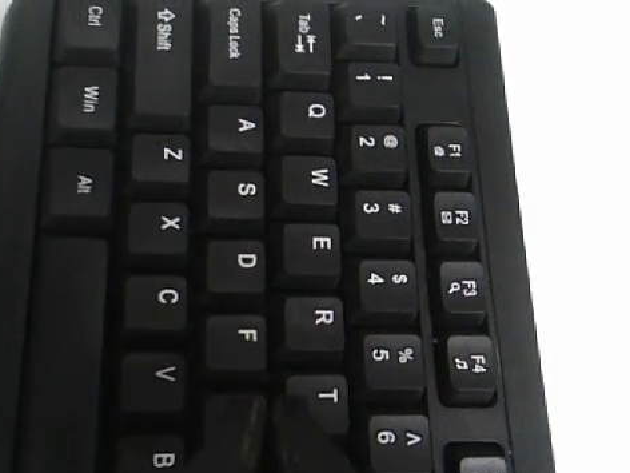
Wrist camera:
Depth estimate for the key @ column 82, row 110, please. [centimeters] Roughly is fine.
17 centimeters
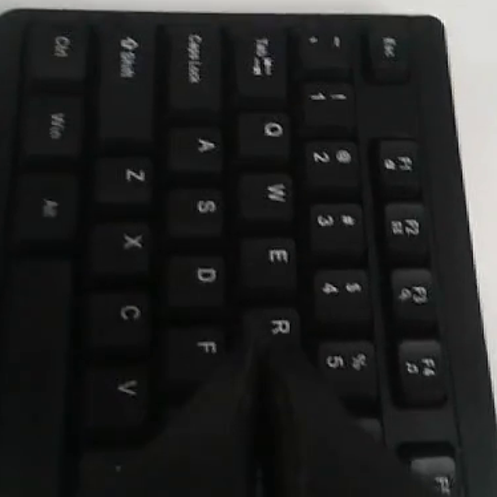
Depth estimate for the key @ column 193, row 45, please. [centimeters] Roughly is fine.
19 centimeters
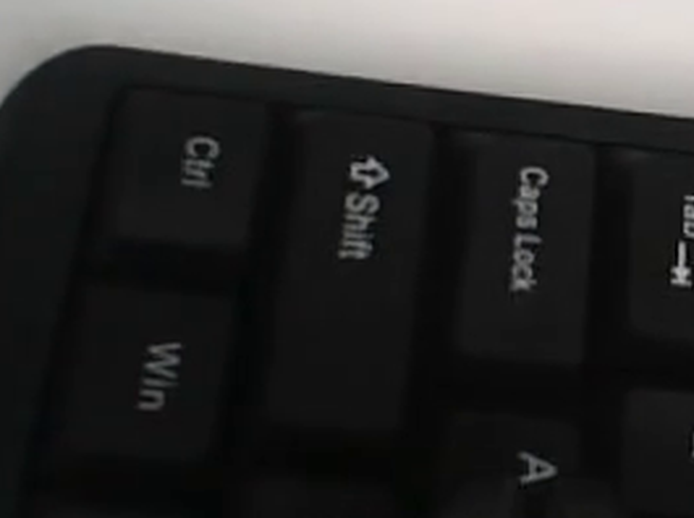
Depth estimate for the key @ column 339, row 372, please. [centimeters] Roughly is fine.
14 centimeters
